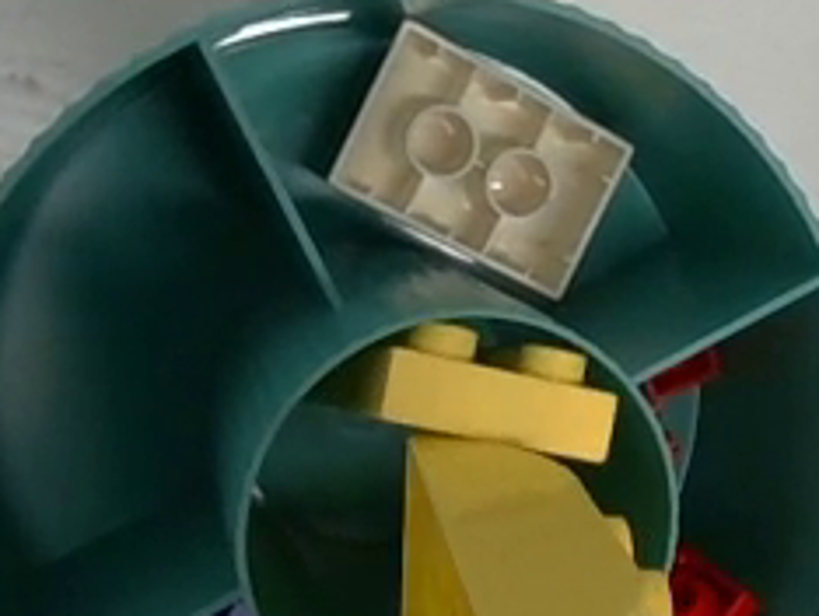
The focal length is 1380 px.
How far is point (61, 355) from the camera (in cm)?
25.3
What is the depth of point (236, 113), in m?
0.188
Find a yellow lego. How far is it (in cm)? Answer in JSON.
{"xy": [530, 400], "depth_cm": 18.8}
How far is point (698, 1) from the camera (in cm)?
30.1
